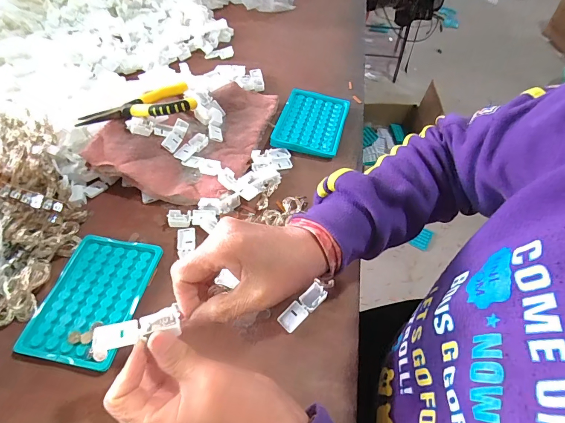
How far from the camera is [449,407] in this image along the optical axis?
0.802 ft

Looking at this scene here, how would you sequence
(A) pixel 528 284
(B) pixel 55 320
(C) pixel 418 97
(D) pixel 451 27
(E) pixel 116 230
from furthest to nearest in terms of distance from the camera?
(D) pixel 451 27, (C) pixel 418 97, (E) pixel 116 230, (B) pixel 55 320, (A) pixel 528 284

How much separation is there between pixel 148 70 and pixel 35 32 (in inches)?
10.55

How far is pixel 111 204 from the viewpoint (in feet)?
1.443

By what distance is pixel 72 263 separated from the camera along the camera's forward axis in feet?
1.230

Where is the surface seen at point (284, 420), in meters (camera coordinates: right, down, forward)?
(0.001, 0.139, 0.229)

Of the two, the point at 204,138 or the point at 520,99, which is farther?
the point at 204,138

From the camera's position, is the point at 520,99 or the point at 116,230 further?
the point at 116,230

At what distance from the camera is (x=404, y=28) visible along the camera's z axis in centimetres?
173.8

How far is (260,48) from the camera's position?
0.668m

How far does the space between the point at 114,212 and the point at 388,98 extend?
171.6 centimetres

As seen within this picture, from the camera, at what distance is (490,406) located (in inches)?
7.82

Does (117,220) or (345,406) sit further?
(117,220)

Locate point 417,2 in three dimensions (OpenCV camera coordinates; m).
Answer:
(0.639, -0.996, 1.595)

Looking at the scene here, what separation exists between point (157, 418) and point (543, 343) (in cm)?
23.4

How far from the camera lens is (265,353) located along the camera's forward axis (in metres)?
0.325

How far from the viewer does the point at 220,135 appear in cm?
49.8

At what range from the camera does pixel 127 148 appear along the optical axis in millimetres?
440

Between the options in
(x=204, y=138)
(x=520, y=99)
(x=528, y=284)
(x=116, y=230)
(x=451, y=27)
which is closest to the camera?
(x=528, y=284)

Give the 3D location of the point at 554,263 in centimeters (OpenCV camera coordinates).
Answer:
(15.4, 2.9, 19.3)

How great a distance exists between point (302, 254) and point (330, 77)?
1.490 ft

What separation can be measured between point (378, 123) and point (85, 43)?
1208mm

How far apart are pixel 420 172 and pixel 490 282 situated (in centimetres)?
12.6
